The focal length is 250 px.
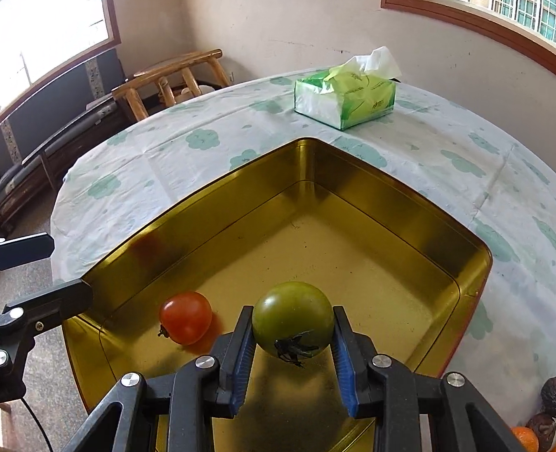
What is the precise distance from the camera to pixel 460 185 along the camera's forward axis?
0.230 meters

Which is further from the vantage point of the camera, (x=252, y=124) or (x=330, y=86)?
(x=252, y=124)

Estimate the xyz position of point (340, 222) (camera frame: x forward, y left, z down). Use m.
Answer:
(0.202, -0.051, -0.003)

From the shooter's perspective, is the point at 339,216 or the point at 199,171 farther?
the point at 199,171

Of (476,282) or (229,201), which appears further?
(229,201)

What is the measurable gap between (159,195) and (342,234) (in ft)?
0.622

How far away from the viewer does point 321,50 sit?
1.006m

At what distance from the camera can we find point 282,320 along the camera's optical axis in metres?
0.094

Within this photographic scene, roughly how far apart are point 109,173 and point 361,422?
0.391m

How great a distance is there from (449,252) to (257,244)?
144 mm

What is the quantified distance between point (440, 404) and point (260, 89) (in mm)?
515

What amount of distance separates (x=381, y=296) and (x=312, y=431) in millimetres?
99

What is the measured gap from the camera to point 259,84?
47.1cm

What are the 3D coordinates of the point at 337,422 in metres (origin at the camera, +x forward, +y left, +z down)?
(0.108, -0.032, 0.109)

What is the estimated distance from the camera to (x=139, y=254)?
0.154 metres

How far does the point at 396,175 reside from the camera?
0.787ft

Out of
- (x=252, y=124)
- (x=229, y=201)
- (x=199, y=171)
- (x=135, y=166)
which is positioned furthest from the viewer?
(x=252, y=124)

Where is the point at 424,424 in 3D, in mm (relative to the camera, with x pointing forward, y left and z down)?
(98, -88, 118)

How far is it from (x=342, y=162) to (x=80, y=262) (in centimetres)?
26.4

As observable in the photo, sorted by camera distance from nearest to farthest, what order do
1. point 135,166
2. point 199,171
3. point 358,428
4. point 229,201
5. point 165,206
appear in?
point 358,428, point 229,201, point 165,206, point 199,171, point 135,166

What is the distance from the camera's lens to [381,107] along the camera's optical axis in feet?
1.058

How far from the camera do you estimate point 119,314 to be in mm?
160

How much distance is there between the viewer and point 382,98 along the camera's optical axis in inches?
12.14
